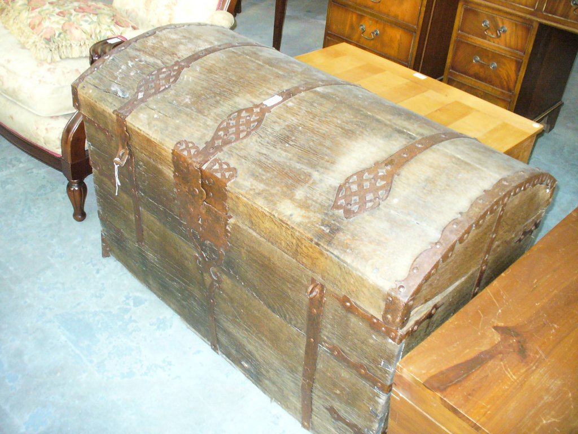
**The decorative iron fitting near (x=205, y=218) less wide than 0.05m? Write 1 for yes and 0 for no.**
0

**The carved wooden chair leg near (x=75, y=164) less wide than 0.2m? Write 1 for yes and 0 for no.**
1

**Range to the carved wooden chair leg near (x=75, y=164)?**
I'd estimate 282.3cm.

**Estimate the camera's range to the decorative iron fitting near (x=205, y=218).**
It's about 227.9cm away.

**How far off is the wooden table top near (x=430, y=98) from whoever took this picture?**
Approximately 291.5cm.

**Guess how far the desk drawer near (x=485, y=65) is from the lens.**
The depth is 343.7cm.

